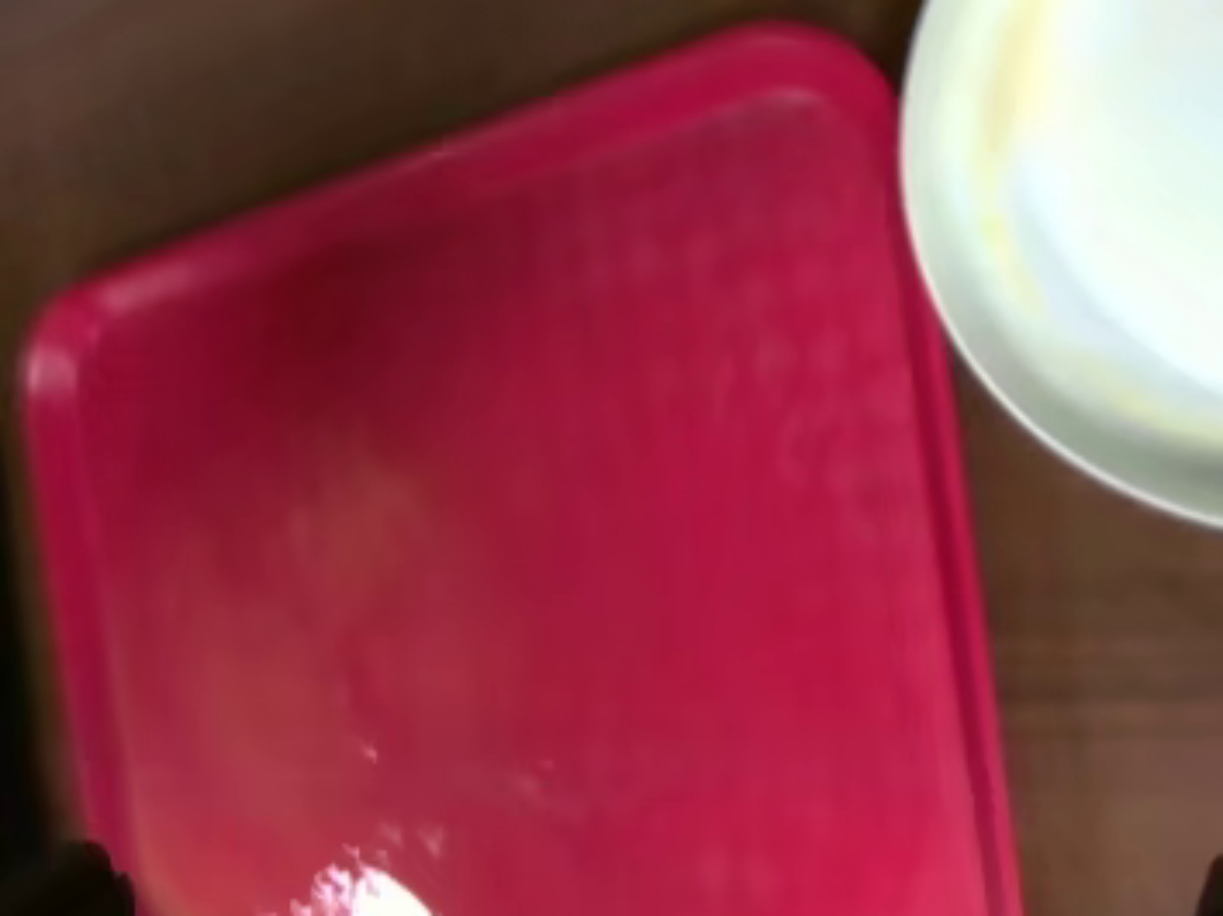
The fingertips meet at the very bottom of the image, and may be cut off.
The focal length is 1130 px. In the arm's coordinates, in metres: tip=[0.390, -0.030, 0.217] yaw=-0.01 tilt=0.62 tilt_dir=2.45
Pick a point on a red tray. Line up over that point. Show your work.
Red tray: pixel (492, 433)
Where the gripper would land: (1076, 590)
Error right in the image ≈ -0.192 m
Error up in the image ≈ 0.040 m
Image right, in the arm's axes = (cos(yaw), sin(yaw)) = (cos(-0.01), sin(-0.01)) = (1.000, -0.010)
Image up, in the arm's axes = (-sin(yaw), cos(yaw)) = (0.010, 1.000)
Move = error right × image right + error up × image up = -0.192 × (1.000, -0.010) + 0.040 × (0.010, 1.000) = (-0.192, 0.042) m
Goal = tip + move = (0.390, -0.030) + (-0.192, 0.042) = (0.198, 0.012) m
Length of the move = √((-0.192)² + 0.042²) = 0.197 m
Lined up before moving (within 0.02 m)? 0.197 ≥ 0.02, so no
